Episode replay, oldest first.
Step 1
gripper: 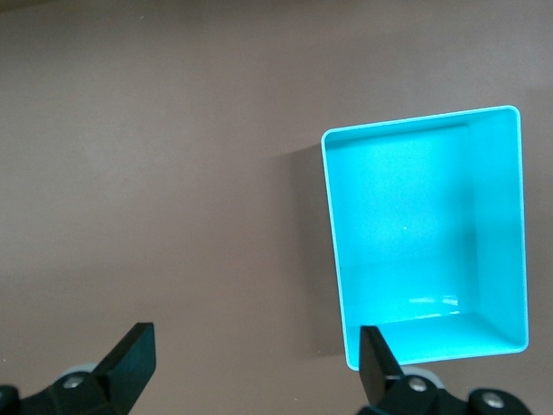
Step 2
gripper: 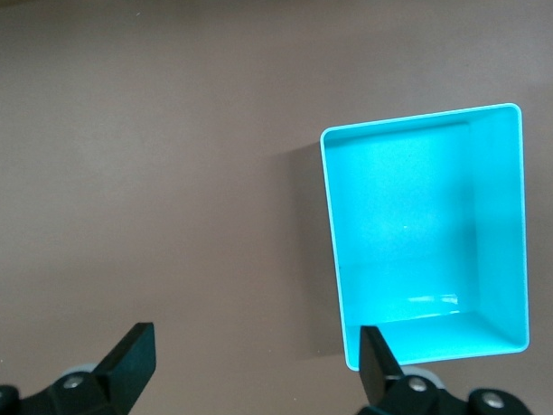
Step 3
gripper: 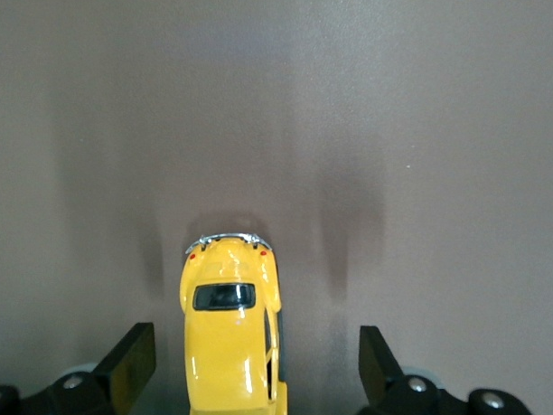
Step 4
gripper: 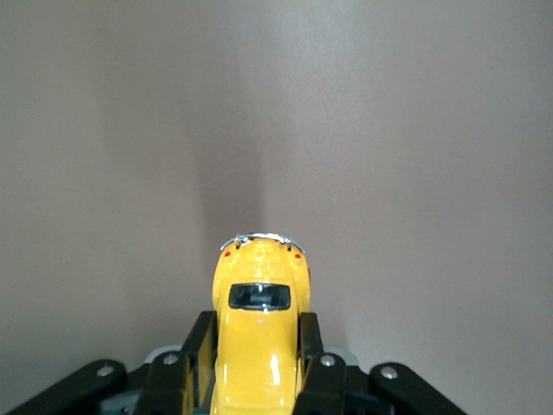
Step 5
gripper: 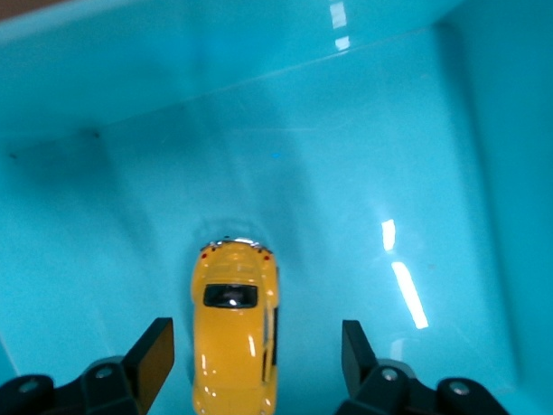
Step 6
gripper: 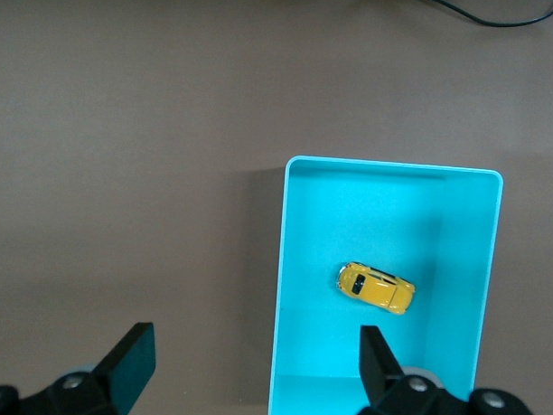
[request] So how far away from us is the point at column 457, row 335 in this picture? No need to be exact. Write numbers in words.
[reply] forty-three centimetres
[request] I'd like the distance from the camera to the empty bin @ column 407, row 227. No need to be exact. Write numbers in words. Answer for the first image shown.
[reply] fifty-four centimetres
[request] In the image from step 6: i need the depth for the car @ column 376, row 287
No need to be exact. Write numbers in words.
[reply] forty-six centimetres
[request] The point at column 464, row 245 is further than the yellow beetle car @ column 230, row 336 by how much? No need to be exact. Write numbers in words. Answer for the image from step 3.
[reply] three centimetres
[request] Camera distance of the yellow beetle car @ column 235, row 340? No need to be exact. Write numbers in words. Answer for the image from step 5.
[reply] eighteen centimetres
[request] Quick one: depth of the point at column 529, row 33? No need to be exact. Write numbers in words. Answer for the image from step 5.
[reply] fourteen centimetres
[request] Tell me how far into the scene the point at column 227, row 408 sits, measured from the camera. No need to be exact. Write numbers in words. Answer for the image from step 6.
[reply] fifty-one centimetres
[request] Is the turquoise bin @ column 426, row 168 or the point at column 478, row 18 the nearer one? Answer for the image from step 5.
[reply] the point at column 478, row 18
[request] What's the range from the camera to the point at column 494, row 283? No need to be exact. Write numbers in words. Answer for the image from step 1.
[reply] fifty centimetres
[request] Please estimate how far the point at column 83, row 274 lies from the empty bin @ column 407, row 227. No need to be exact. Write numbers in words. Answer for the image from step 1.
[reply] fifty-three centimetres
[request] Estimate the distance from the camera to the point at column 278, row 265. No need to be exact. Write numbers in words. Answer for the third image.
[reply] eighteen centimetres
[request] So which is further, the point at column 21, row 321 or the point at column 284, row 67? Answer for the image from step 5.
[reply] the point at column 21, row 321
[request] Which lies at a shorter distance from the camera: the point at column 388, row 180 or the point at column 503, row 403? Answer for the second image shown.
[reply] the point at column 503, row 403
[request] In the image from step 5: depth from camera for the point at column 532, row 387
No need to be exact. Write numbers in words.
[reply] twenty centimetres
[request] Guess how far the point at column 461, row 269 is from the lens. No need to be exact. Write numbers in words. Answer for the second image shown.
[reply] fifty-four centimetres
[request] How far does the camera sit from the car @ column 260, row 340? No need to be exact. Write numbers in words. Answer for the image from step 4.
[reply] fifteen centimetres
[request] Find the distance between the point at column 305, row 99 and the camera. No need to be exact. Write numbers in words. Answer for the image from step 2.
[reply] fifty-two centimetres
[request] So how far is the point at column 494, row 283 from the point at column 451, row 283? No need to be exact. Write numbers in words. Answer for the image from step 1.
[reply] six centimetres
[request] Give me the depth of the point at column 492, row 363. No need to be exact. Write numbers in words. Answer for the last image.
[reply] fifty-two centimetres
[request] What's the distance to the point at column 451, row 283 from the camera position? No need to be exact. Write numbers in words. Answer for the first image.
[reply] fifty-five centimetres
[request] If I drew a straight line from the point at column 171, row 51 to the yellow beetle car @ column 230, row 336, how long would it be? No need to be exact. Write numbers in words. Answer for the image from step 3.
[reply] fourteen centimetres
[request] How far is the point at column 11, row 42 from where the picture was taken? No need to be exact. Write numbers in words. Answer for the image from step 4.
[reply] twenty-nine centimetres
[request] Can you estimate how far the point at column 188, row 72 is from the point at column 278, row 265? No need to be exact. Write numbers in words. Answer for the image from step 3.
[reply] eleven centimetres
